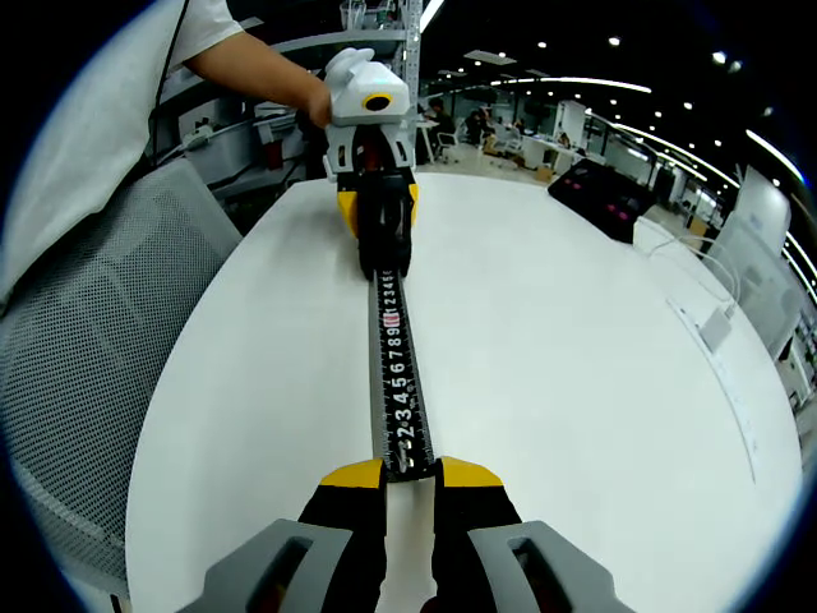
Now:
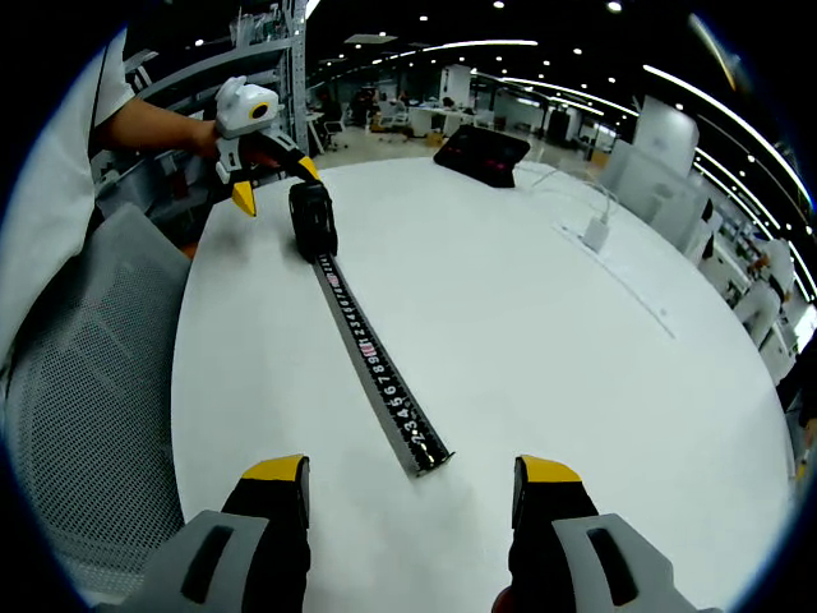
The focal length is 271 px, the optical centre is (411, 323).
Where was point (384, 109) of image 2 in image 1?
[499, 132]
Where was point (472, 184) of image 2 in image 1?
[587, 228]
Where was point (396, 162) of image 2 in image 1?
[506, 183]
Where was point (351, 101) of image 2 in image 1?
[467, 118]
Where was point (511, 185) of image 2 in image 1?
[629, 241]
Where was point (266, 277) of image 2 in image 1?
[311, 280]
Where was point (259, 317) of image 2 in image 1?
[280, 332]
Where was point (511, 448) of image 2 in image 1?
out of view
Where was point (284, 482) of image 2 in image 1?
on the gripper
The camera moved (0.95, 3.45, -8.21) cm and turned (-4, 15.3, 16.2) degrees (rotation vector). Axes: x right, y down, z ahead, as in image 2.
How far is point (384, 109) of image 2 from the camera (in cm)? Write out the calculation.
Same point in image 1: (499, 132)
Lens distortion: too large to triangulate
Depth ≈ 380.4 cm
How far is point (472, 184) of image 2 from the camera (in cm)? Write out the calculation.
Same point in image 1: (587, 228)
Lens distortion: too large to triangulate
Depth ≈ 49.5 cm
